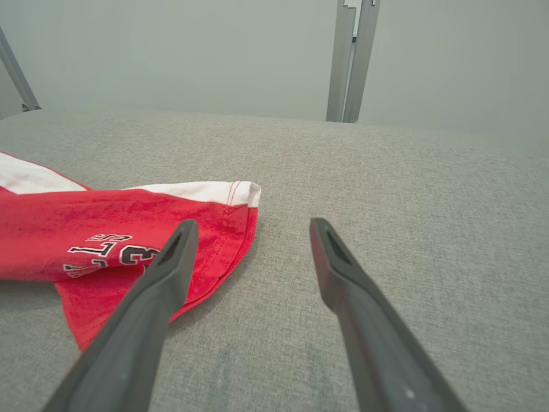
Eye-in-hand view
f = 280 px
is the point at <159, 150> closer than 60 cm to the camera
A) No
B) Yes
B) Yes

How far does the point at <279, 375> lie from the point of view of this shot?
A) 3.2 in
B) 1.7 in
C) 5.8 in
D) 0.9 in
C) 5.8 in

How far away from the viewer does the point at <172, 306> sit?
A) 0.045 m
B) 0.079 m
B) 0.079 m

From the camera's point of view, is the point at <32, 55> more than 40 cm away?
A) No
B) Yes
B) Yes

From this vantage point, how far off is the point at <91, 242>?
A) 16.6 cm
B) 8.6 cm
A) 16.6 cm

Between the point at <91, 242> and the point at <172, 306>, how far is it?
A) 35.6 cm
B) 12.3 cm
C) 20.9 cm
B) 12.3 cm

